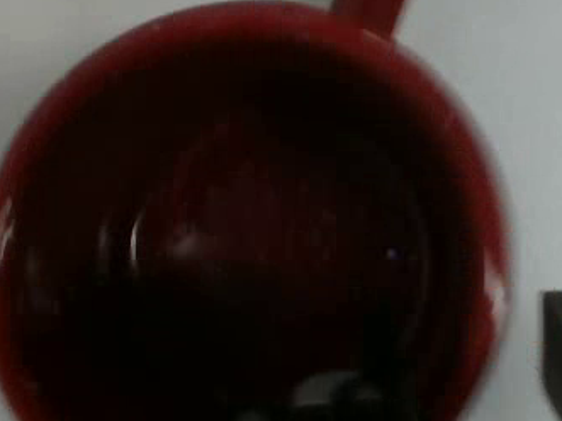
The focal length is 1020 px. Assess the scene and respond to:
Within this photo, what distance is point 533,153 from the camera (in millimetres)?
275

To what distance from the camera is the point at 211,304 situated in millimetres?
266

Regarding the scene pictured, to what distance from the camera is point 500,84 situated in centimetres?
27.5

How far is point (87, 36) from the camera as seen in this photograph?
28.6 centimetres

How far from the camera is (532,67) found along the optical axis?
0.274m

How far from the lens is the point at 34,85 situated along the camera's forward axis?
0.949ft

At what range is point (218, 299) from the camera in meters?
0.266
